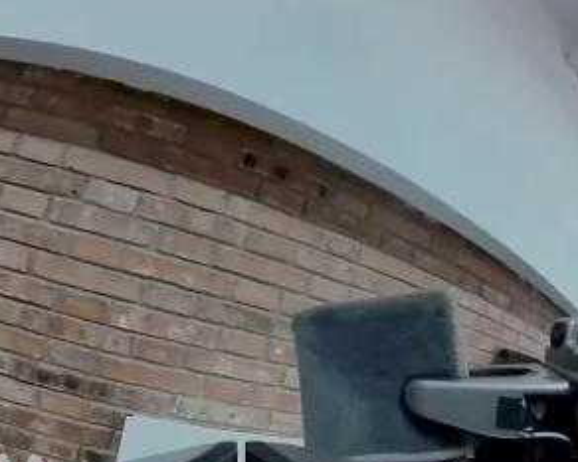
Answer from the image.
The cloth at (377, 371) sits 18.8 centimetres from the camera.
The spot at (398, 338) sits 19.0 centimetres from the camera.
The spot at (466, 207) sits 77.1 centimetres from the camera.
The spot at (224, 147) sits 67.6 centimetres from the camera.
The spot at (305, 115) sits 59.8 centimetres from the camera.
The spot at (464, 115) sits 81.1 centimetres from the camera.
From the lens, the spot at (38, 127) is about 51.5 centimetres away.
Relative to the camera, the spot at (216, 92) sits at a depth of 54.9 centimetres.
